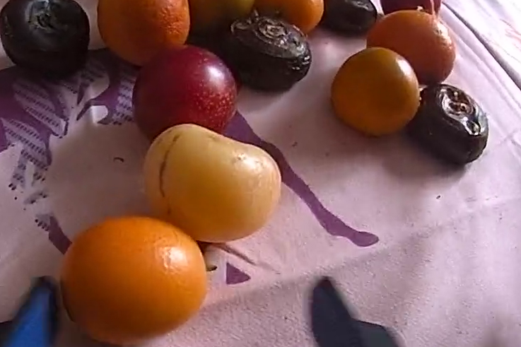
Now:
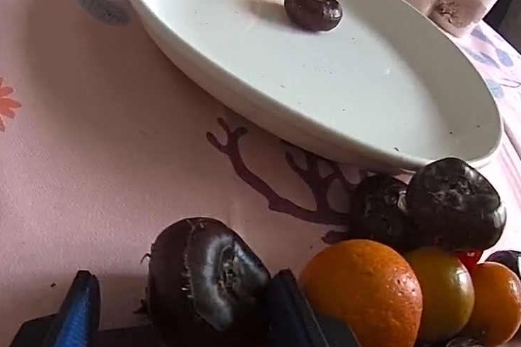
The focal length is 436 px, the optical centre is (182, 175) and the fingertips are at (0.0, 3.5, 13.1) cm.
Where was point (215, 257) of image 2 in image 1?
[30, 10]
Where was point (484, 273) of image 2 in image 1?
out of view
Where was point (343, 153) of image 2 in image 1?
out of view
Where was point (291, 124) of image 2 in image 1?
out of view
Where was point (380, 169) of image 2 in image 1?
out of view
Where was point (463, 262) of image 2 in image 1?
out of view
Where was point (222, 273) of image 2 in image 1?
[36, 17]
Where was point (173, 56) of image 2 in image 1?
out of view
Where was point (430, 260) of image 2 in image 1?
out of view
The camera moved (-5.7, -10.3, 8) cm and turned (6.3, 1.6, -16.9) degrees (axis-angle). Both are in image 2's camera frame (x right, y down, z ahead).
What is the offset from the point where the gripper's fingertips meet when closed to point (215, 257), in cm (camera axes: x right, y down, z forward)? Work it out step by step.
Match in image 1: (30, 10)
Lens distortion: too large to triangulate
Depth by eye ~ 11.1 cm
Right of the camera = (x - centre x) * depth / focal length = (215 - 182) * 11.1 / 436 = 0.8 cm
Down from the camera = (y - centre y) * depth / focal length = (257 - 175) * 11.1 / 436 = 2.1 cm
From the fingertips = (right, down, depth) - fingertips = (0.8, 2.1, 11.1) - (0.0, 3.5, 13.1) = (0.8, -1.4, -2.0) cm
Is that point where the fingertips would close? no
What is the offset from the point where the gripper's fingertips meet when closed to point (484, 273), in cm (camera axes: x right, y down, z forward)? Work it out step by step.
Match in image 1: out of view, so can't triangulate
Depth by eye ~ 14.0 cm
Right of the camera ~ 12.0 cm
Down from the camera ~ 3.9 cm
From the fingertips = (right, down, depth) - fingertips = (12.0, 3.9, 14.0) - (0.0, 3.5, 13.1) = (12.0, 0.4, 0.9) cm
Is that point where the fingertips would close? no
